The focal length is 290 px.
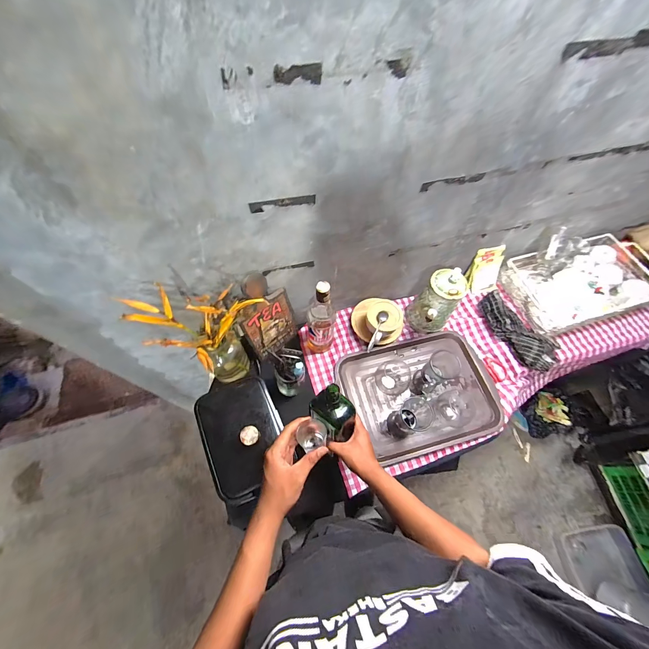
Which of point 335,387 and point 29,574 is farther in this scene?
point 29,574

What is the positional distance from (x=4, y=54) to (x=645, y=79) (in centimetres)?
92.8

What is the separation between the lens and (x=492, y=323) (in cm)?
86.9

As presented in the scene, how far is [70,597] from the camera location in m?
1.113

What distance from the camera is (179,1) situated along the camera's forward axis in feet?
0.913

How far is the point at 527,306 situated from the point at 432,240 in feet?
1.330

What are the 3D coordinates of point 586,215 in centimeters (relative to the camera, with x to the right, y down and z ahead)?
(77.4, -32.3, 84.4)

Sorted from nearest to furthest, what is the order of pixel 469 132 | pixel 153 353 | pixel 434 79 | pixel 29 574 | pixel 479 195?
pixel 434 79
pixel 469 132
pixel 479 195
pixel 153 353
pixel 29 574

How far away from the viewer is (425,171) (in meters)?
0.547

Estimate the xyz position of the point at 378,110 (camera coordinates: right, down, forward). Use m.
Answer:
(0.080, -0.315, 0.421)

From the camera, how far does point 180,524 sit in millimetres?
1257

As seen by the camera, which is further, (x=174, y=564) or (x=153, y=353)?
(x=174, y=564)

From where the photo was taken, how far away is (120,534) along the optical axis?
1.232 metres

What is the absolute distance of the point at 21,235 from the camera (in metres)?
0.426

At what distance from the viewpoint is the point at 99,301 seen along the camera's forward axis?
0.587 meters

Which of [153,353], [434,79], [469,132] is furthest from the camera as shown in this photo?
[153,353]

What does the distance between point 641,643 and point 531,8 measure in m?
0.637

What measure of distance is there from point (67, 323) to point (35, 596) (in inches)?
49.84

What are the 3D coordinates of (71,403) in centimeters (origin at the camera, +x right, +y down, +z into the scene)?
(-144.7, 44.9, 163.2)

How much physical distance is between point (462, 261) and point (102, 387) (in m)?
1.998

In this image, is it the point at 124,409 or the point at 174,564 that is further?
the point at 124,409

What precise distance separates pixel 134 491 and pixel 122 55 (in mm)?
1582

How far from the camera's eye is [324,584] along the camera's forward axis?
0.322m
